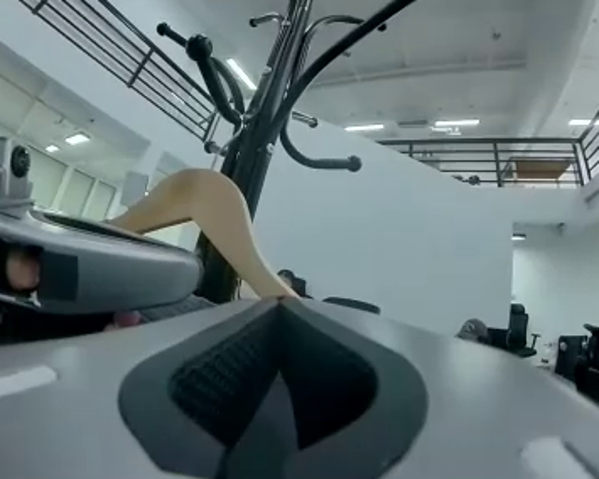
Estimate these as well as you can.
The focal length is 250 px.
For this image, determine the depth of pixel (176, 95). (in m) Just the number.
3.05
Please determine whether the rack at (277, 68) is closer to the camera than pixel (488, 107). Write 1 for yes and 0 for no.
1
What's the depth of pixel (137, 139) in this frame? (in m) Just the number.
2.95
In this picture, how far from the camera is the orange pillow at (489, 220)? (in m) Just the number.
not found
